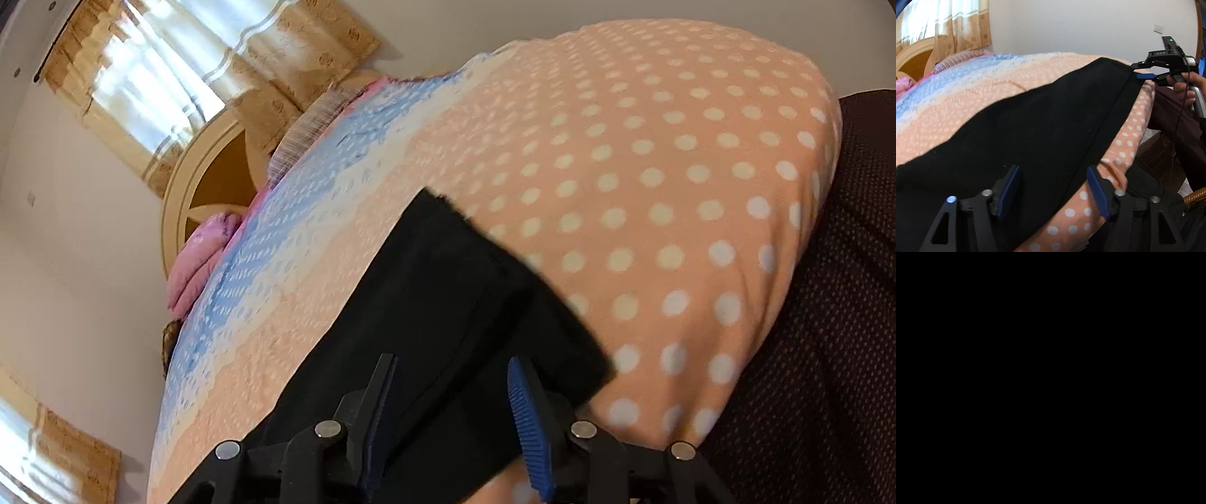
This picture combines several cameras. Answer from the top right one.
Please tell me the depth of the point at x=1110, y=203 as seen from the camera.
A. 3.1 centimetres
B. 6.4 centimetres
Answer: B
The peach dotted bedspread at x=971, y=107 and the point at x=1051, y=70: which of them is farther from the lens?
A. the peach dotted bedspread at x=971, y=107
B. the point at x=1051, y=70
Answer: B
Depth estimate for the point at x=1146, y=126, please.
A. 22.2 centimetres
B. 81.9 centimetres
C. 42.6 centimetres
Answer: A
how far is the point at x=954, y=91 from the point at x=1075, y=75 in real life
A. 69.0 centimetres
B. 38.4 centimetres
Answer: B
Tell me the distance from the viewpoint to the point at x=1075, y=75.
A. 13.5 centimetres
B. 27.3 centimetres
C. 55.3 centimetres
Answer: B
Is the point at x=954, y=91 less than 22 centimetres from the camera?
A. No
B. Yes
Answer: A
